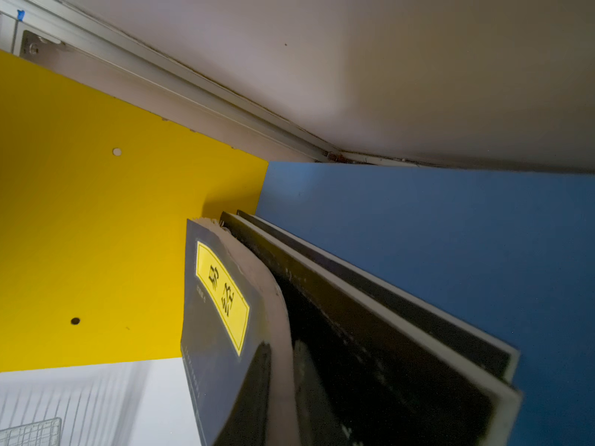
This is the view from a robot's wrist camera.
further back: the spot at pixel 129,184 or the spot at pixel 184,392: spot at pixel 184,392
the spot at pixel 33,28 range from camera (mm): 209
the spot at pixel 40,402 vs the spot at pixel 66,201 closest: spot at pixel 66,201
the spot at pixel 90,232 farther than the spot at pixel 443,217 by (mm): 58
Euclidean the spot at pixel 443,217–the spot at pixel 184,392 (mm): 537
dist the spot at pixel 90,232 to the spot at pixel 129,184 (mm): 44
